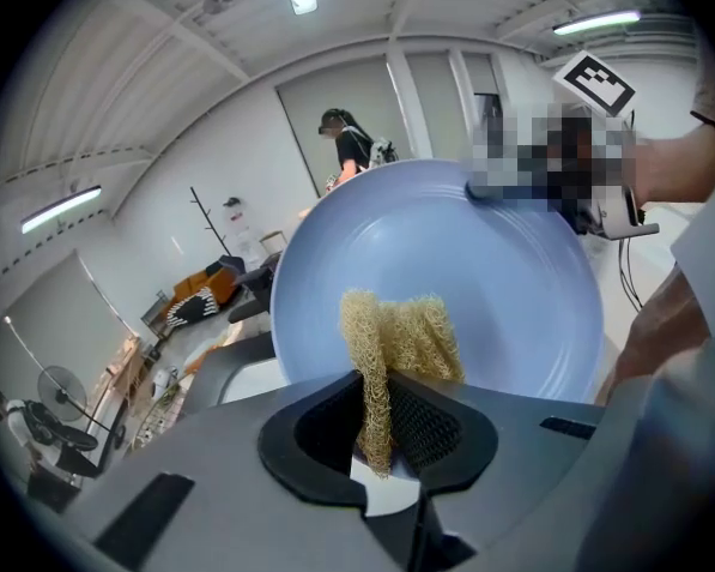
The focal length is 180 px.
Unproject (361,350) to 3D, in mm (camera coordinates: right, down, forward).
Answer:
(1, 30, 82)

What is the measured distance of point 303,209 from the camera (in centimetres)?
247.3

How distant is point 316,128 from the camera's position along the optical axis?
200.3 centimetres

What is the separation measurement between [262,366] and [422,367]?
1.392ft

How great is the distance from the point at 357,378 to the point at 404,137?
3.10 meters

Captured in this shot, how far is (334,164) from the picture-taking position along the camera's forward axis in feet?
7.53

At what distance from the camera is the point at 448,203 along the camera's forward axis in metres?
0.16

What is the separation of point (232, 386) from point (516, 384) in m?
0.54

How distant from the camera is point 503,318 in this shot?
4.26 inches

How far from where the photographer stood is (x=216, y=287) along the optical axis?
92.23 inches

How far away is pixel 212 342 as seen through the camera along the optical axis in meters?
1.56

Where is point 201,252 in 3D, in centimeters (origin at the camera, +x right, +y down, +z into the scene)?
(-263.5, -54.9, 254.5)

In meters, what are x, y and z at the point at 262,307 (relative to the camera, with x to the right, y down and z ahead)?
(-0.187, 0.043, 0.339)

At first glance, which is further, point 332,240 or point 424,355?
point 332,240

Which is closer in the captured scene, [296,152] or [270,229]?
[296,152]

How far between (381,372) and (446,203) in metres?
0.17

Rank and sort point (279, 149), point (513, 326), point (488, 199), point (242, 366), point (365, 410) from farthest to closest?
point (279, 149), point (242, 366), point (488, 199), point (513, 326), point (365, 410)

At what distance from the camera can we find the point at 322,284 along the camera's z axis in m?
0.13

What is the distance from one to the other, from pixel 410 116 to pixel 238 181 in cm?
257.2

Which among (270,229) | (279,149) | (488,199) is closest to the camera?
(488,199)

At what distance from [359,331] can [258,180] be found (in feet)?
9.59

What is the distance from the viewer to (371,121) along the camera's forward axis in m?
2.00

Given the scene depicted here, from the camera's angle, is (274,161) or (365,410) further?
(274,161)
